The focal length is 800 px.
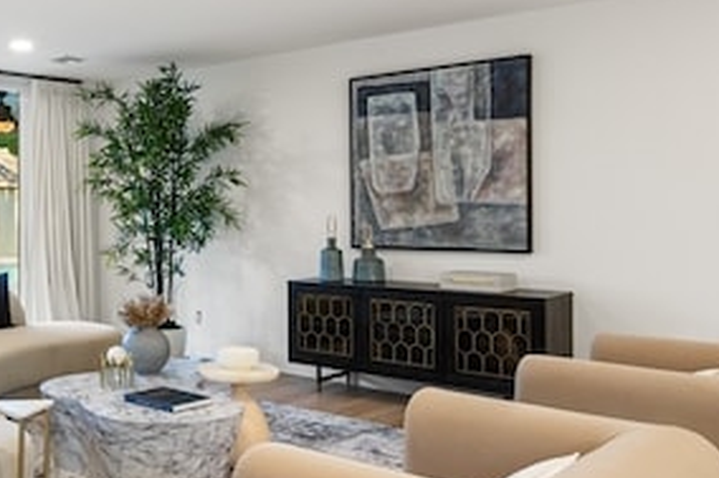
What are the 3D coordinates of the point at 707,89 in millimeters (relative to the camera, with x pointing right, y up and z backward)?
(1803, 789, -4748)

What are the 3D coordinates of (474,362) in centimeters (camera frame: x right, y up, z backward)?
(65, -74, -496)

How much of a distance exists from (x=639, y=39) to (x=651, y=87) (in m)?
0.28

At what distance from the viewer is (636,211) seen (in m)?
4.96

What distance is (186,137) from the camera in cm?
636

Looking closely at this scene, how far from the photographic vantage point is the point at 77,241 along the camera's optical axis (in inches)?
275

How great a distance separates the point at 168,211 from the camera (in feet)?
20.4

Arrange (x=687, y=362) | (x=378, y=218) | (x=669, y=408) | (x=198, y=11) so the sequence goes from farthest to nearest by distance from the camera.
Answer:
(x=378, y=218) → (x=198, y=11) → (x=687, y=362) → (x=669, y=408)

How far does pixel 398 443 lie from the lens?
14.4 ft

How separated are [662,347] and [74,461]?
2.63 metres

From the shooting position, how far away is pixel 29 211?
6631 mm

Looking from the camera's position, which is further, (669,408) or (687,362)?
(687,362)

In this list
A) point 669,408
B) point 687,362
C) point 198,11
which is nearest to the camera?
point 669,408

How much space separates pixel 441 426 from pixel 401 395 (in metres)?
3.14

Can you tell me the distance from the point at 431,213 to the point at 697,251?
156cm

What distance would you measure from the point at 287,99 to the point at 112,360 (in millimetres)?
3042

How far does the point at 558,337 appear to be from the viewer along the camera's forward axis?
4916mm

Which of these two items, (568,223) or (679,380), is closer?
(679,380)

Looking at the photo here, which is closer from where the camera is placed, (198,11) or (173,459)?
(173,459)

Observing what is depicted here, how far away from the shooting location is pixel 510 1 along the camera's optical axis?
4954mm

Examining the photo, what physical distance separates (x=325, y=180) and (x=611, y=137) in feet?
6.42

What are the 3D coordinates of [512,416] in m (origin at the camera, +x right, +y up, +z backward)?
(0.41, -0.50, -2.37)

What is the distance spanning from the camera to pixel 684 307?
4.84m
